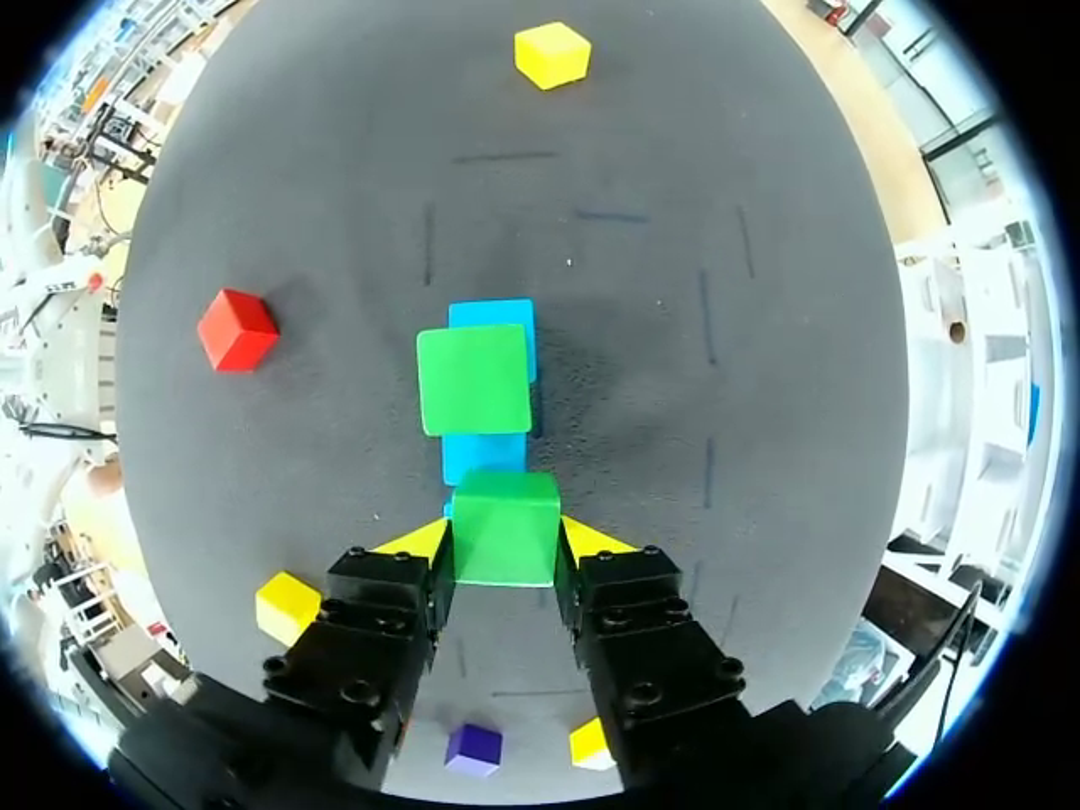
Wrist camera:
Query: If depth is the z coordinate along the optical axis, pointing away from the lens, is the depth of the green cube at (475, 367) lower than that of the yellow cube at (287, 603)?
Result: yes
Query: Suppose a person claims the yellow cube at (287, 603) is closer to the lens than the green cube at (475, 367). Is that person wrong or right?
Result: wrong
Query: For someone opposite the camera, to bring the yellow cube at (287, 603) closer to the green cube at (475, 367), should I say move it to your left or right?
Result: left
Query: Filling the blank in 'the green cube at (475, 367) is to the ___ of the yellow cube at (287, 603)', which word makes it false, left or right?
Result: left
